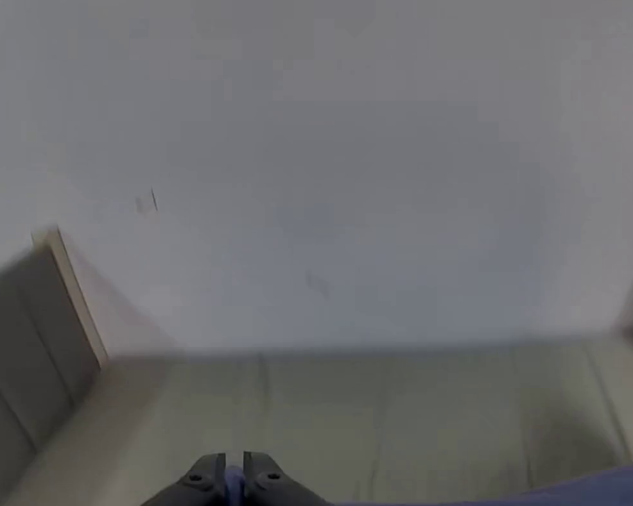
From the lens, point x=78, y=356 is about 28.0 inches away.
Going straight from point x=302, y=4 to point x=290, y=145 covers 10.6 inches.
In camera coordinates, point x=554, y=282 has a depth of 29.3 inches.
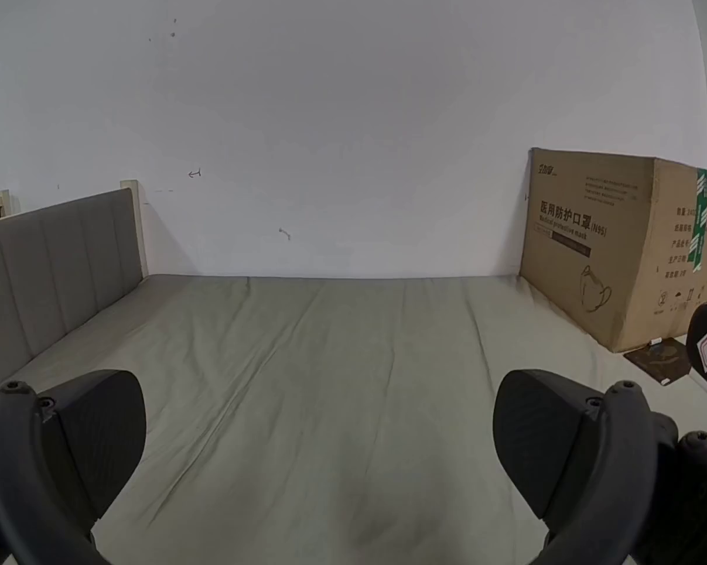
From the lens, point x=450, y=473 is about 18.1 inches away.
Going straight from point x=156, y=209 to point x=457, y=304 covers 44.4 inches.
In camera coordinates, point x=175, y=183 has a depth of 42.2 inches.
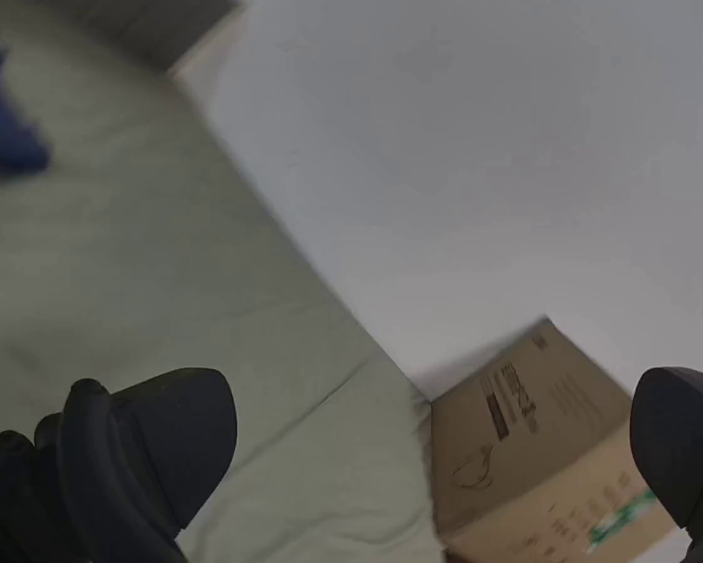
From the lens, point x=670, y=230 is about 35.7 inches away.
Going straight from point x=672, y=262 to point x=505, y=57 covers 38.4 inches.
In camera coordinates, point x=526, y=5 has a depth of 33.1 inches.
